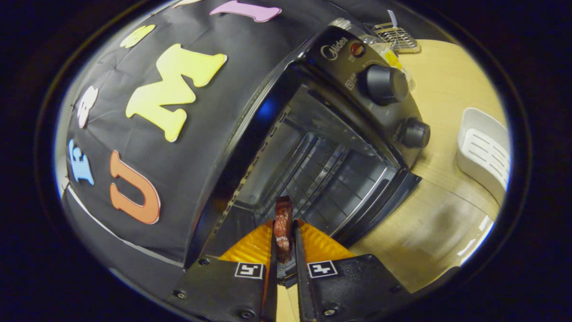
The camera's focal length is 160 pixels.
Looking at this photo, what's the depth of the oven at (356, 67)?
approximately 0.074 meters

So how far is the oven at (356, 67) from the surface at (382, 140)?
approximately 0.071 meters

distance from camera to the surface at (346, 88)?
approximately 0.079 meters

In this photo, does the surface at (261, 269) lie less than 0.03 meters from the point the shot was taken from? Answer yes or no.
no

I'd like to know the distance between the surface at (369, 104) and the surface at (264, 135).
approximately 0.075 meters

